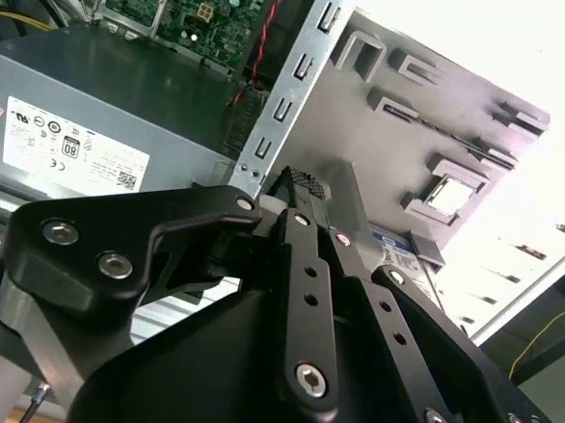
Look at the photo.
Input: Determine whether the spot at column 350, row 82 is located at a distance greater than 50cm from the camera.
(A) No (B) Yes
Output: A
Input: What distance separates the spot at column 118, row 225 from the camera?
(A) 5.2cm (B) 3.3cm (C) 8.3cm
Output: C
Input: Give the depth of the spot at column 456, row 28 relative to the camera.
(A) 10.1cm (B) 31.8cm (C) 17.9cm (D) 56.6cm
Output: B
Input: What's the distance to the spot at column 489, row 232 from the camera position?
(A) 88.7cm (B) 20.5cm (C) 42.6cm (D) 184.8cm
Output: C
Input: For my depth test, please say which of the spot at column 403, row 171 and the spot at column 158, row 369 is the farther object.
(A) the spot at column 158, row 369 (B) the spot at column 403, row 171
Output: B
